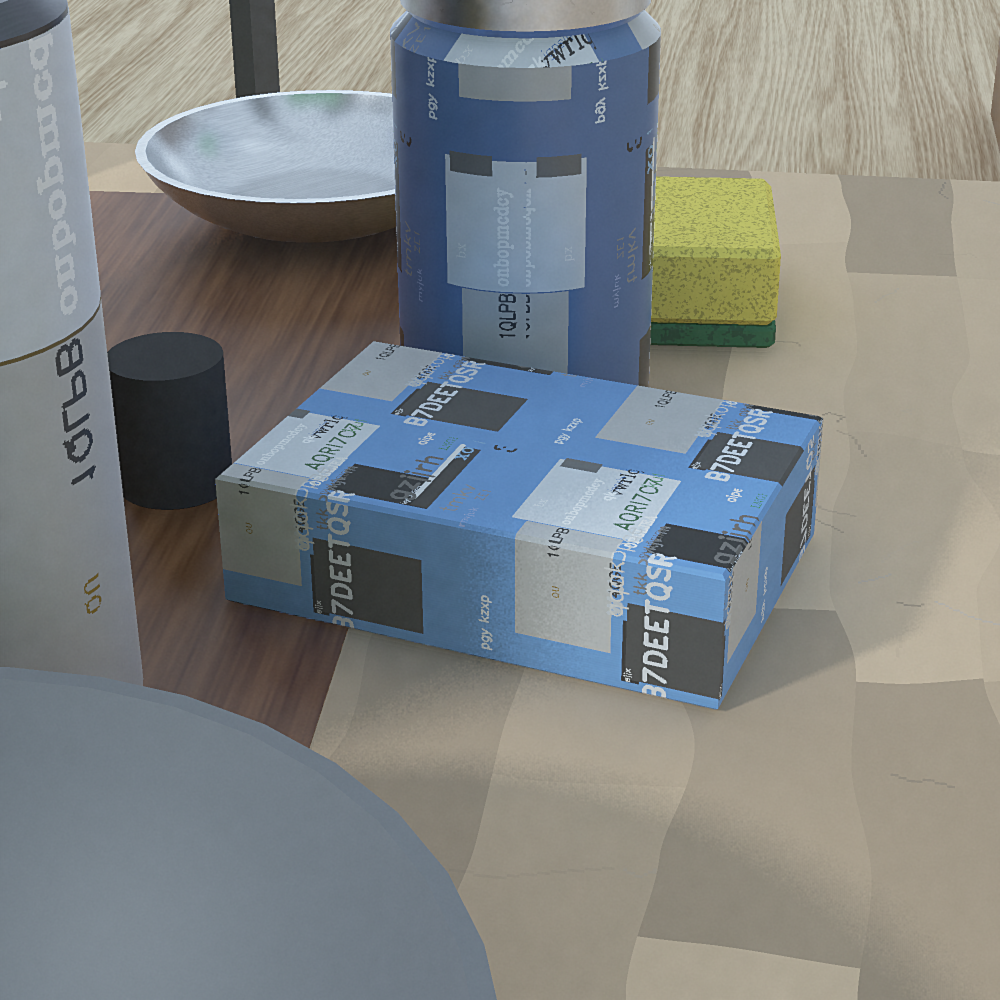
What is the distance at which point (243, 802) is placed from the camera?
0.27 m

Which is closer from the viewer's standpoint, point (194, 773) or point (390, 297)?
point (194, 773)

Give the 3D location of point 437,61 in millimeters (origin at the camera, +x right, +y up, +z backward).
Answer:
(-13, 93, -412)

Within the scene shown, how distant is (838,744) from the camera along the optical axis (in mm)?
351

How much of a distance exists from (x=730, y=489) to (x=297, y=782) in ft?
0.45

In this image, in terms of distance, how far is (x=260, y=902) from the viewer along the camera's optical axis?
0.875 feet

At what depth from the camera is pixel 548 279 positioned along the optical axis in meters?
0.43

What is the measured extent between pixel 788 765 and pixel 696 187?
0.23 metres

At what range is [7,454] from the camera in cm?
30.7

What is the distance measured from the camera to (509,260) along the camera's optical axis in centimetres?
42.7

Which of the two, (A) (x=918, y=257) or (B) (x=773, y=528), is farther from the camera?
(A) (x=918, y=257)

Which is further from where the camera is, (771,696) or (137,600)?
(137,600)

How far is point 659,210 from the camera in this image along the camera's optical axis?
0.52 meters

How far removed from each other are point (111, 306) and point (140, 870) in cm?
27.8

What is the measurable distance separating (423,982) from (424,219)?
0.753 feet

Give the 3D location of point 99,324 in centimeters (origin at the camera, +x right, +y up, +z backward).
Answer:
(-6.6, 2.9, -32.1)

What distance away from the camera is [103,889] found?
0.913 ft

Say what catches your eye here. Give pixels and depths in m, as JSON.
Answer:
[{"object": "box", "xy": [527, 518], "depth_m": 0.364}, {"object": "cap", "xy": [170, 418], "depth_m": 0.417}]
